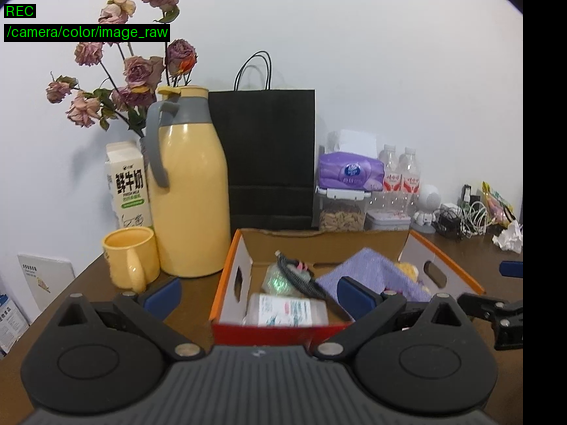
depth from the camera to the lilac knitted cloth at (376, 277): 290 mm.
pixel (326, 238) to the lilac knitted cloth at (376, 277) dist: 133 mm.
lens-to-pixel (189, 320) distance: 295 mm.
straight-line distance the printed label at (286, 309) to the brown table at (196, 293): 168 mm.
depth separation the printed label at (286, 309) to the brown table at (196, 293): 113 mm.
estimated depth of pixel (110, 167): 405 mm.
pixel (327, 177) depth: 471 mm.
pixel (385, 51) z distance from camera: 479 mm.
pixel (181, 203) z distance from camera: 354 mm.
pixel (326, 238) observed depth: 410 mm.
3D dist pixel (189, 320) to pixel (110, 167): 326 mm.
